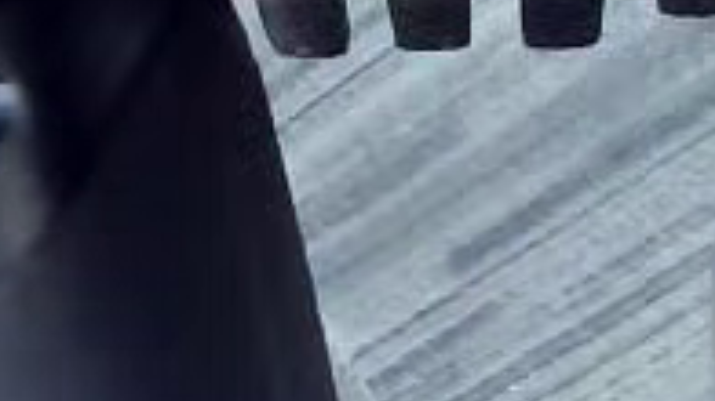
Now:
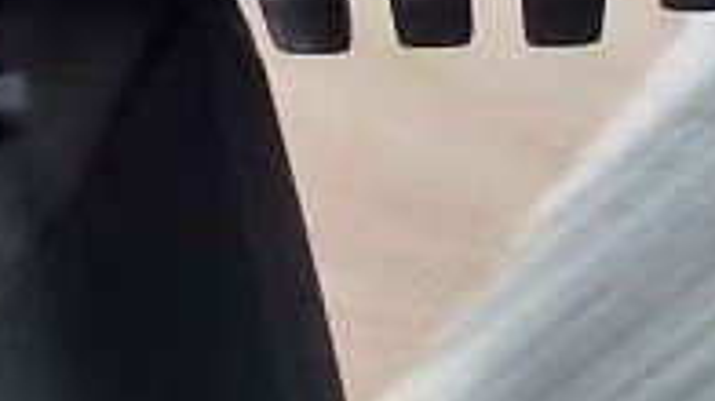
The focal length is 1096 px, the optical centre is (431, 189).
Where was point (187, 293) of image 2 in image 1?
on the gripper
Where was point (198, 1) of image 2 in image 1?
on the gripper
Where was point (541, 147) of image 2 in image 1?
out of view
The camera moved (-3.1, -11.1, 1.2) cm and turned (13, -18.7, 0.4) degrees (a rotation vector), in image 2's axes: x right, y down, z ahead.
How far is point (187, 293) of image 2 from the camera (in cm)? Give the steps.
In image 1: it moves with the camera, so can't triangulate
Depth ≈ 5.8 cm
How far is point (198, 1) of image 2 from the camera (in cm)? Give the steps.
In image 1: it moves with the camera, so can't triangulate
Depth ≈ 6.4 cm
